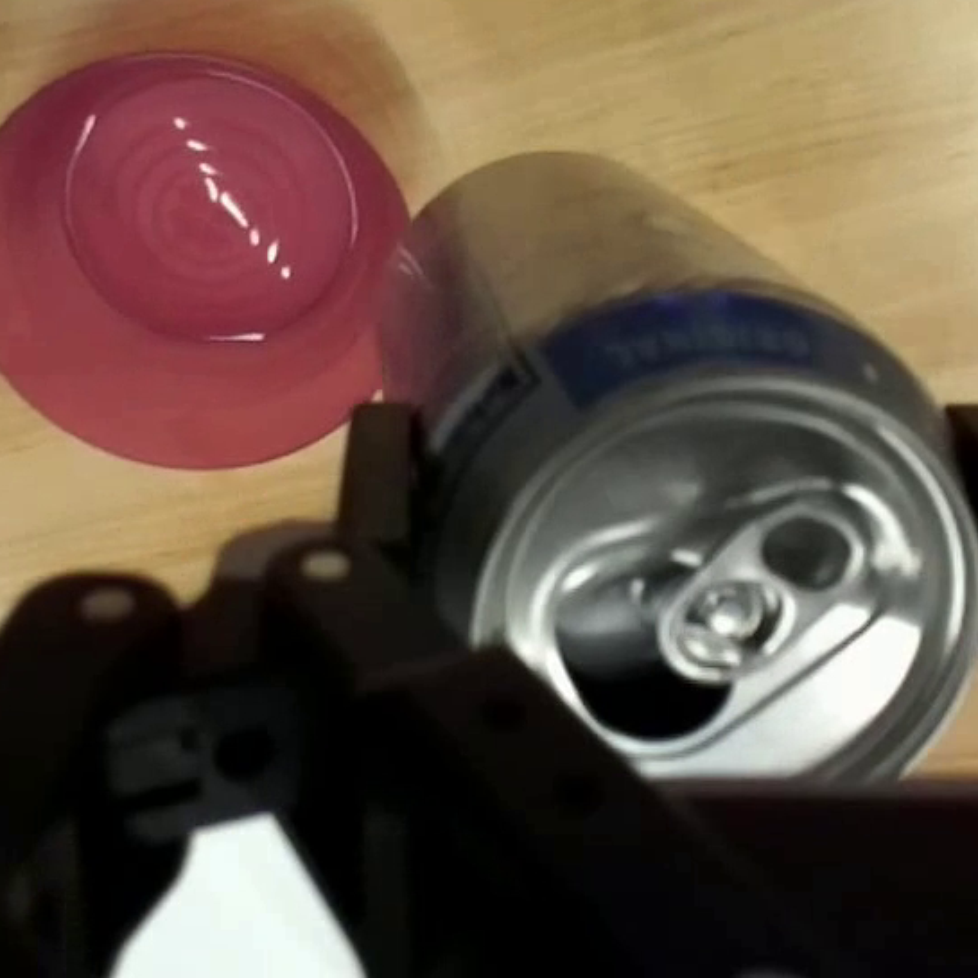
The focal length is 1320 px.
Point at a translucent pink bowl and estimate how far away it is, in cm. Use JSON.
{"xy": [135, 379], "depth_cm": 38.1}
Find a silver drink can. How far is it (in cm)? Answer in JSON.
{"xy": [727, 582], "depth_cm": 13.9}
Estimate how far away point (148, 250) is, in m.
0.380
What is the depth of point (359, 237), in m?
0.380
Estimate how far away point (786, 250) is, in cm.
39.1
